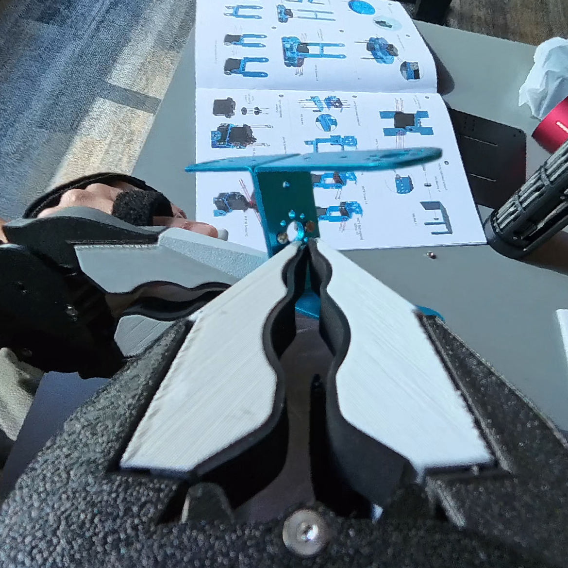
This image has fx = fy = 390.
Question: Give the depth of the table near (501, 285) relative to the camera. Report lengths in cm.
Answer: 36 centimetres

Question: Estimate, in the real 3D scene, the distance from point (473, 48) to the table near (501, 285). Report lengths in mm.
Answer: 354 millimetres

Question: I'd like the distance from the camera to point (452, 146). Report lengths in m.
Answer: 0.43 metres

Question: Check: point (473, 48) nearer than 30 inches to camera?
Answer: yes

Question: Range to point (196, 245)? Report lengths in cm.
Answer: 17 centimetres

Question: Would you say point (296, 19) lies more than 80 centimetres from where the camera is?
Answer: no

